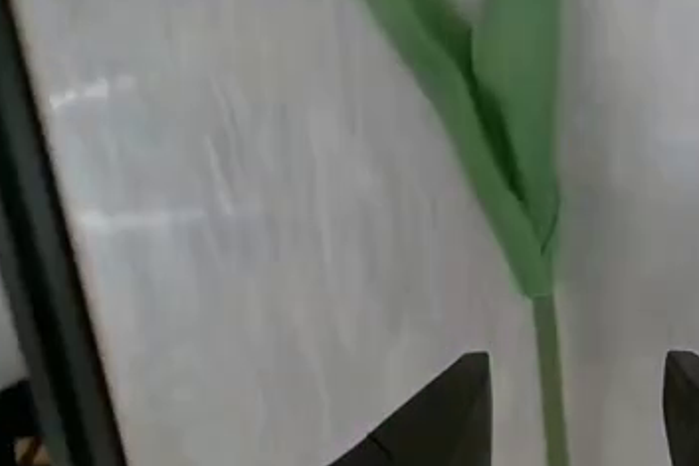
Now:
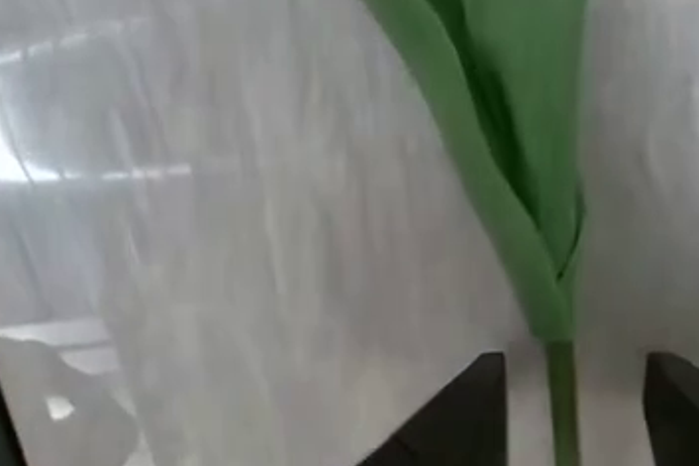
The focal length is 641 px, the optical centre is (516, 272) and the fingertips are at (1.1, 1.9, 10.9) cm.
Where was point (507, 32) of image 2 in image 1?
[505, 71]
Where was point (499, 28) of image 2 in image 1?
[499, 68]
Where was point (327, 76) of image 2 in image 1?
[369, 111]
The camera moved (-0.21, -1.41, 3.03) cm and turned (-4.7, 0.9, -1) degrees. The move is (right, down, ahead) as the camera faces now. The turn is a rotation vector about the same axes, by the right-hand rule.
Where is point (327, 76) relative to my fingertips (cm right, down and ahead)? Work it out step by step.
Same point in image 1: (369, 111)
Lens distortion: small
Corrected for the turn = (369, 111) rotated by (4.7, -0.9, 1) degrees = (358, 50)
Shift in x = 358 - 327 = 31 px
Pixels from centre = 358 - 516 = -158 px
Depth = (focal length · move right - pixels from centre · move ahead) / shift = (641 · (-0.21) - (-158) · 3.03) / 31 = (-134.61 - (-478.74)) / 31 = 344.13 / 31 = 11.1 cm
Right of the camera = (x - centre x) · depth / focal length = (327 - 516) · 11.1 / 641 = -3.3 cm
Down from the camera = (y - centre y) · depth / focal length = (76 - 272) · 11.1 / 641 = -3.4 cm
From the fingertips = (right, down, depth) - fingertips = (-3.3, -3.4, 11.1) - (1.1, 1.9, 10.9) = (-4.4, -5.3, 0.2) cm
Between the fingers? no
